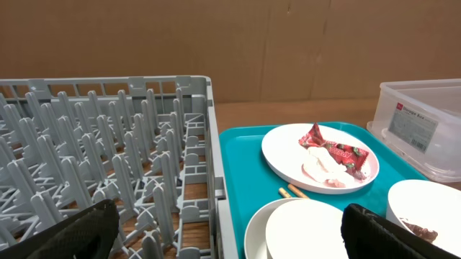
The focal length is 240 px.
Operator: Looking at this frame, how far are the fingertips from the plate near (285, 154)? I need it in mm. A rough figure will do. Don't use digits.
Robot: Three hundred nineteen millimetres
Operator: In the photo, does the dish near (423, 201) appear to the left of the hand?
Robot: No
Operator: Could you estimate how far the dish near (423, 201) is from the camera? I need it in mm. A rough figure will do. Don't use digits.
Robot: Two hundred eighty-seven millimetres
